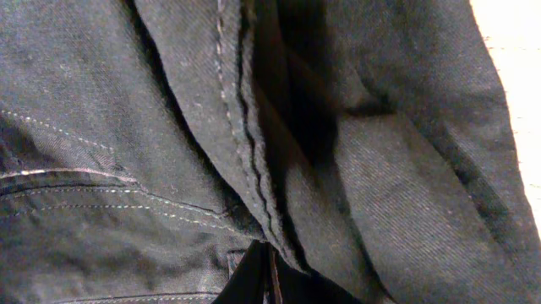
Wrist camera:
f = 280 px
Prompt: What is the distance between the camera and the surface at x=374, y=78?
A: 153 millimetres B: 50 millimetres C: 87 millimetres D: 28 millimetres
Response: C

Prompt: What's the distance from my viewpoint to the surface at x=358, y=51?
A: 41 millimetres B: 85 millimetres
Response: B

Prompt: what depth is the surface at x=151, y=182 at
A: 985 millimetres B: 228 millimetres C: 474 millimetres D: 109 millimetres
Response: D

